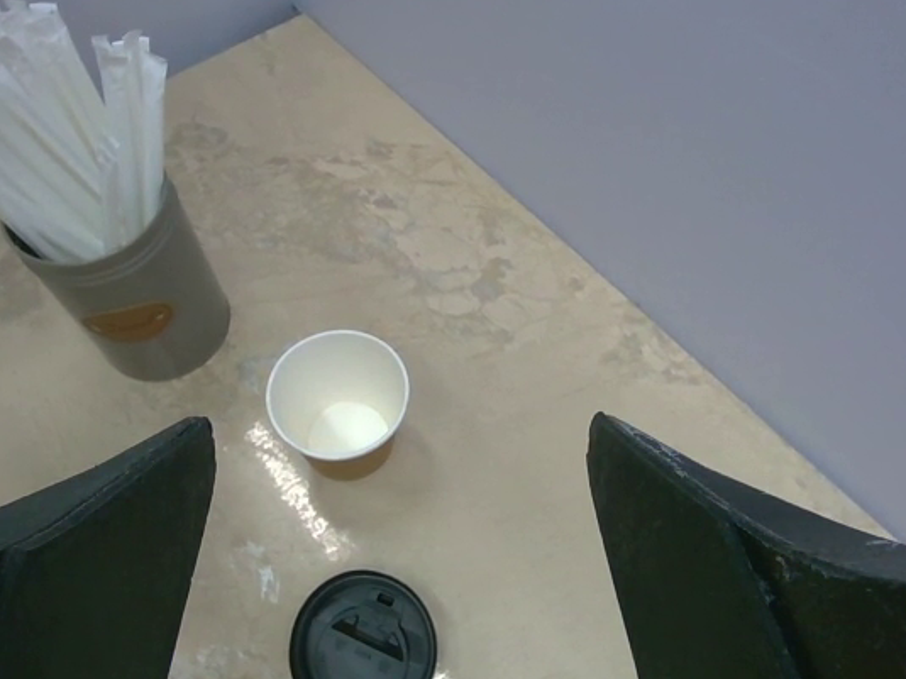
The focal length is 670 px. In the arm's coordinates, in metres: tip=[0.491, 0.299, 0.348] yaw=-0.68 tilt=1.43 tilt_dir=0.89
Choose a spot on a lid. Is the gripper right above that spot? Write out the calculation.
Lid: at (364, 644)
Spot straight below the gripper: (405, 641)
Gap right in the picture ~ -0.026 m
Gap up in the picture ~ -0.002 m
Picture right, in the arm's axes = (cos(yaw), sin(yaw)) = (cos(-0.68), sin(-0.68)) = (0.778, -0.629)
Picture up, in the arm's axes = (-sin(yaw), cos(yaw)) = (0.629, 0.778)
Move = gap right * picture right + gap up * picture up = -0.026 * (0.778, -0.629) + (-0.002) * (0.629, 0.778) = (-0.021, 0.015) m
Goal = tip + move = (0.491, 0.299) + (-0.021, 0.015) = (0.470, 0.314) m
Distance to move = sqrt((-0.021)**2 + 0.015**2) = 0.026 m
Lined up (within 0.02 m)? 0.026 >= 0.02, so no
